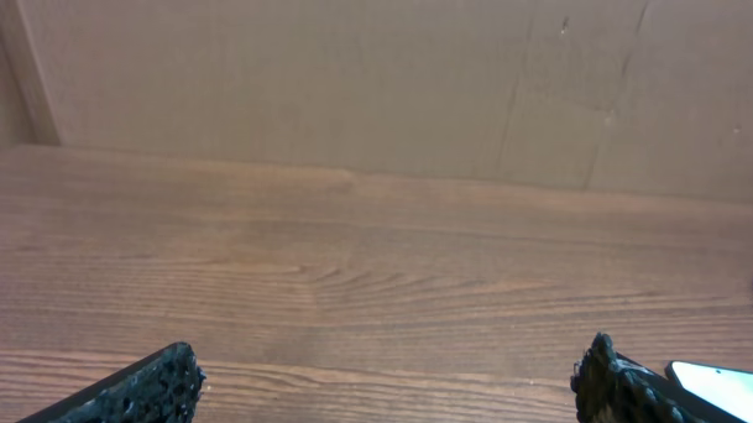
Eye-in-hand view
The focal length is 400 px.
The axial distance from the jaws to the phone is 5.7 inches.
The left/right displacement of the phone relative to the tool tip is 10.2 inches right.
In the camera picture, the vertical way to aim at the phone is down.
